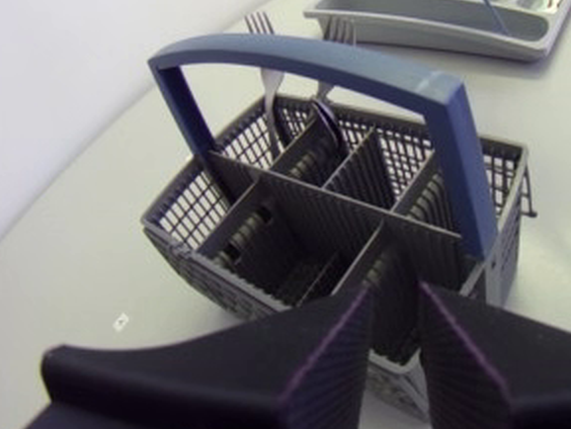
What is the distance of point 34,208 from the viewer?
2.130 feet

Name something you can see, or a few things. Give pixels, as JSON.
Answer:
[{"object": "basket", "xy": [208, 220]}]

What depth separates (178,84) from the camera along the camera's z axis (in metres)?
0.286

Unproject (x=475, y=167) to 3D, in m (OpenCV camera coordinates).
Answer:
(0.073, -0.018, 0.160)

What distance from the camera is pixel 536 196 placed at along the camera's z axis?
335 millimetres

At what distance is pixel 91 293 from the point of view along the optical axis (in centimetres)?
46.7

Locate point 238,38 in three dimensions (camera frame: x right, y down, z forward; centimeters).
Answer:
(-2.6, -8.4, 20.7)

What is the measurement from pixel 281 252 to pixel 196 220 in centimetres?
7.4

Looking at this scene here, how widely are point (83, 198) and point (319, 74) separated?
0.531 meters

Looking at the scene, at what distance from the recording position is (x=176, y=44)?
9.83 inches

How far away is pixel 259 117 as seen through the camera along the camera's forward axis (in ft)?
1.196

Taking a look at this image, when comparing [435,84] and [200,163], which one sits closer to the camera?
[435,84]

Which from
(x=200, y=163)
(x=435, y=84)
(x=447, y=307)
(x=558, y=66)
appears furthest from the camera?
(x=558, y=66)

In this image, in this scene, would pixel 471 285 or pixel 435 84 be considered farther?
pixel 471 285

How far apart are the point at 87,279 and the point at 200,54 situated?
1.182 feet

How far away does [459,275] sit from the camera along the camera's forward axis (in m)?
0.226

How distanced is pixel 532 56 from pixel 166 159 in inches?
18.81

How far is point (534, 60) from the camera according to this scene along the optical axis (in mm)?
443
